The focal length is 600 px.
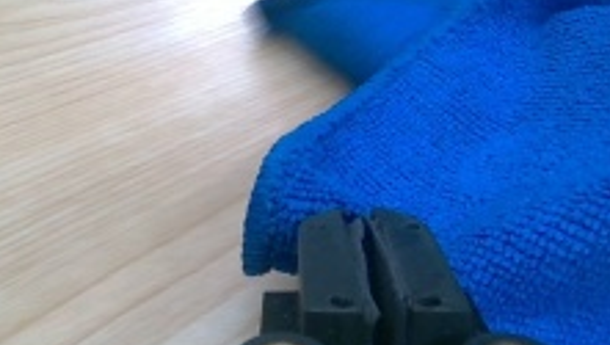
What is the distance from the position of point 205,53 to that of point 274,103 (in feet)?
0.097

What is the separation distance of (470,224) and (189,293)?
0.209 ft

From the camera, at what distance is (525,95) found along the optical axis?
0.160 m

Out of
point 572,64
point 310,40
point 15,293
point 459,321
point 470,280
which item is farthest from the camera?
point 310,40

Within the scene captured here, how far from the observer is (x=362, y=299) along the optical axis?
0.079m

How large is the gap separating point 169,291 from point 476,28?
0.109m

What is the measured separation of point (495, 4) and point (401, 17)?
2.7 centimetres

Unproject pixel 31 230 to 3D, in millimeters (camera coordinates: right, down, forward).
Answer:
(-66, 14, 143)

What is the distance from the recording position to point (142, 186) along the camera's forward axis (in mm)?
154

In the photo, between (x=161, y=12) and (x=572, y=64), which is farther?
(x=161, y=12)

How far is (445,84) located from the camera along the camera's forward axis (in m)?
0.160

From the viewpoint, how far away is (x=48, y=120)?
16.5 centimetres

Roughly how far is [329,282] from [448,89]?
9.1 cm

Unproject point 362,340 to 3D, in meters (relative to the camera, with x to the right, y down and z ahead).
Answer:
(0.007, 0.022, 0.075)

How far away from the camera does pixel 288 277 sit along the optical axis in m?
0.138

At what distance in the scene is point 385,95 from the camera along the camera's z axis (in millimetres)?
151

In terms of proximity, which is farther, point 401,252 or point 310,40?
point 310,40

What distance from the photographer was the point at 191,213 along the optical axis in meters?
0.149

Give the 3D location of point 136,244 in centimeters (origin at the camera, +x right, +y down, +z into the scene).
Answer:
(-4.0, 1.7, 14.2)

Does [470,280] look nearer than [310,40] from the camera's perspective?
Yes

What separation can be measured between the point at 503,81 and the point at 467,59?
0.037ft

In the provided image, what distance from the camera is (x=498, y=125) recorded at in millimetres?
153

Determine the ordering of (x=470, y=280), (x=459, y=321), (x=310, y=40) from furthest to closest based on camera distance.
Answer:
(x=310, y=40) → (x=470, y=280) → (x=459, y=321)
